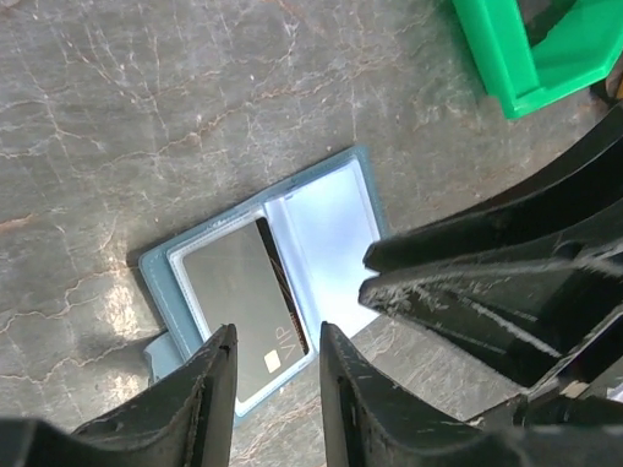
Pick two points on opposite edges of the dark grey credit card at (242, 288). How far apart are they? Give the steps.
True size ≈ 8.2 cm
Opposite edges: (222, 238), (278, 374)
Size in the image = sqrt((278 - 222)^2 + (374 - 238)^2) = 147 px
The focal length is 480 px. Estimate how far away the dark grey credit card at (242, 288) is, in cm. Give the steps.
Distance from the camera = focal length * true size / size in the image = 480 * 8.2 / 147 = 26.8 cm
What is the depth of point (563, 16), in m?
0.401
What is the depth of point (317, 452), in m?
0.306
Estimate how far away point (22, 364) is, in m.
0.199
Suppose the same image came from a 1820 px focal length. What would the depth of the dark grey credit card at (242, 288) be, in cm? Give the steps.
Distance from the camera = focal length * true size / size in the image = 1820 * 8.2 / 147 = 101.5 cm
